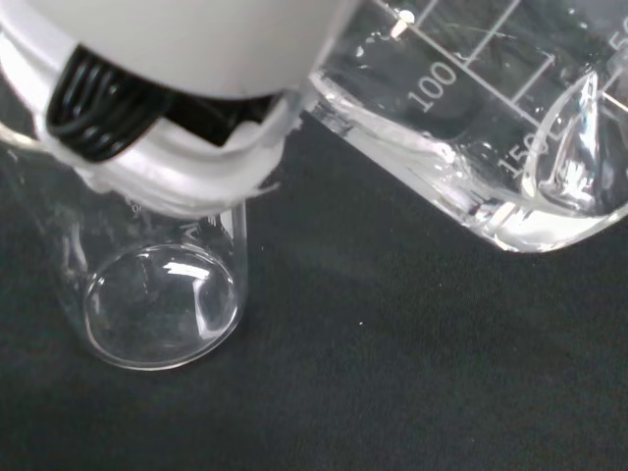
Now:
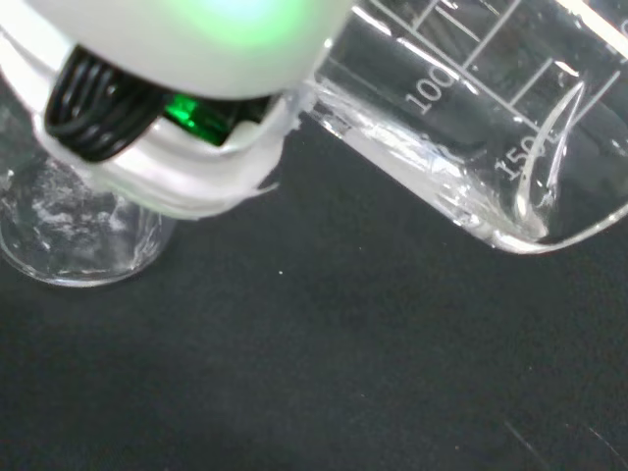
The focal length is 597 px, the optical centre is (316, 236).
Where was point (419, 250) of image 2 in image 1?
[505, 277]
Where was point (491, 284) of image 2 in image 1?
[594, 299]
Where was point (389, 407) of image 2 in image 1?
[504, 449]
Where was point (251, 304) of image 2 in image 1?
[335, 359]
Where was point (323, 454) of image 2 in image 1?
out of view
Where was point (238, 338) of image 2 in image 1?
[327, 395]
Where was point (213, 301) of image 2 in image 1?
[296, 362]
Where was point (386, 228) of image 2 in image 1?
[464, 260]
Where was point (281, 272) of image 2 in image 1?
[361, 322]
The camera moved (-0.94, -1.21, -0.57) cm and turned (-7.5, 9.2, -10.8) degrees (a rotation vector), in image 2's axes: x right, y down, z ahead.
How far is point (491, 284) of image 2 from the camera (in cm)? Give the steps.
Same point in image 1: (594, 299)
Lens distortion: small
With the camera's turn undone = (594, 299) rotated by (7.5, -9.2, 10.8) degrees = (475, 258)
Parallax in y = 258 - 284 = -26 px
Pixels from centre = 258 - 236 = 22 px
Depth = (focal length * move down - pixels from centre * move ahead) / parallax = (597 * (-1.21) - 22 * (-0.57)) / (-26) = (-722.37 - (-12.54)) / (-26) = -709.83 / (-26) = 27.3 cm
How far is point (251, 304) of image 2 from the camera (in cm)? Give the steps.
Same point in image 1: (335, 359)
Lens distortion: small
With the camera's turn undone = (335, 359) rotated by (7.5, -9.2, 10.8) degrees = (224, 273)
Parallax in y = 273 - 304 = -31 px
Pixels from centre = 273 - 236 = 37 px
Depth = (focal length * move down - pixels from centre * move ahead) / parallax = (597 * (-1.21) - 37 * (-0.57)) / (-31) = (-722.37 - (-21.09)) / (-31) = -701.28 / (-31) = 22.6 cm
